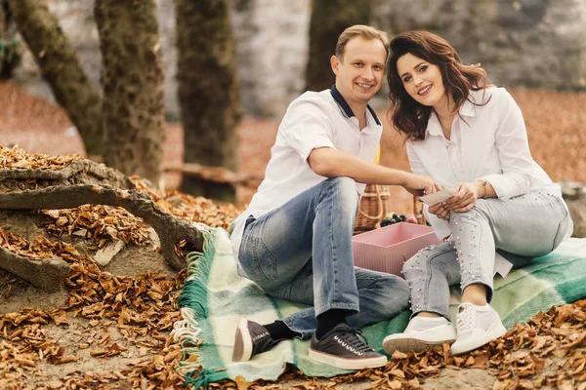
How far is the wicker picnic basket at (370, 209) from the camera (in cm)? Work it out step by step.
Endpoints: (376, 185), (367, 231)
True size ≈ 30.6 cm
Size in pixels = √((376 − 367)² + (231 − 185)²) = 47 px
Focal length ≈ 700 px
Distance = focal length × true size ÷ size in pixels = 700 × 30.6 ÷ 47 = 455.7 cm
